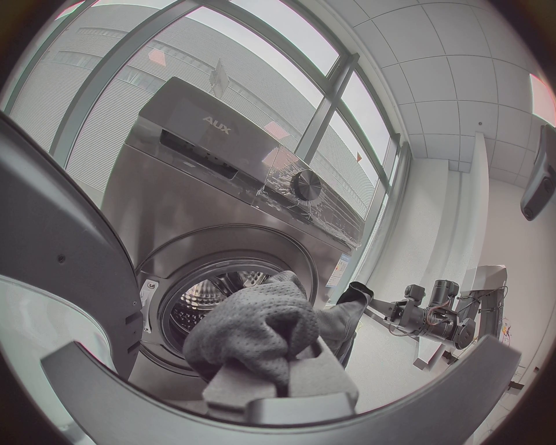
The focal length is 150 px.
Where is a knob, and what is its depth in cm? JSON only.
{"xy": [305, 183], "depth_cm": 26.7}
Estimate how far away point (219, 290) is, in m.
0.56
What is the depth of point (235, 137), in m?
0.20
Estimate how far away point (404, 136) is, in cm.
179.5
